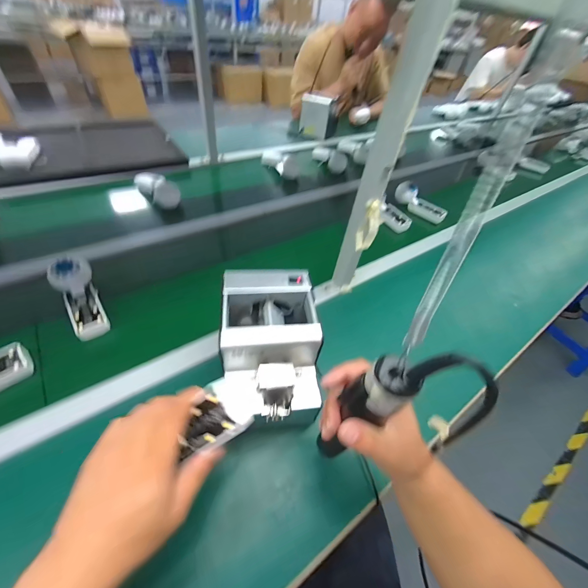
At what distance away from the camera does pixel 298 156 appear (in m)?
1.046

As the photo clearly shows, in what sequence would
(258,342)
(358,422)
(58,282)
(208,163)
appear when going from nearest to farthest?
(358,422)
(258,342)
(58,282)
(208,163)

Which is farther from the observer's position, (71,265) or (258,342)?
(71,265)

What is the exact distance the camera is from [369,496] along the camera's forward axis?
1.220 ft

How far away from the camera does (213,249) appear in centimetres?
113.9

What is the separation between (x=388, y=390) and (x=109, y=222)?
98.5cm

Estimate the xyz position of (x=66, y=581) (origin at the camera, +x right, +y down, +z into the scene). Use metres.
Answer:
(-0.151, 0.191, 0.183)

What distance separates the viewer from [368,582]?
40.8 centimetres

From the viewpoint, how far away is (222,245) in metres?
1.164

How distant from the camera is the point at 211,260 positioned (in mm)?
1146

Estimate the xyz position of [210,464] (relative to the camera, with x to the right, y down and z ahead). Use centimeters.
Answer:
(-7.7, 15.6, 25.2)

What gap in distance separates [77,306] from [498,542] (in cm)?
64.7

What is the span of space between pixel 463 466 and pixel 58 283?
1.717m

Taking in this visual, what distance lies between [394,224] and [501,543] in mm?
687

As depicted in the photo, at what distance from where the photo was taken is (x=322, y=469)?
0.393 m

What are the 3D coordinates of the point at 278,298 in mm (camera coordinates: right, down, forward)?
(-23, 6, 412)

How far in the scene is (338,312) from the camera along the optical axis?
0.587 metres

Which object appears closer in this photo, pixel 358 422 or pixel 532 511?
pixel 358 422

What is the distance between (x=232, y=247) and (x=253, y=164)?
1.120 ft

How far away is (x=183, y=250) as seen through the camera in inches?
42.07

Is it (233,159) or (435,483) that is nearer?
(435,483)

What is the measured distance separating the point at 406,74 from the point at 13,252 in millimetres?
892

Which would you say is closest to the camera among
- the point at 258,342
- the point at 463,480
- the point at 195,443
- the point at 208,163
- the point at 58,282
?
the point at 195,443
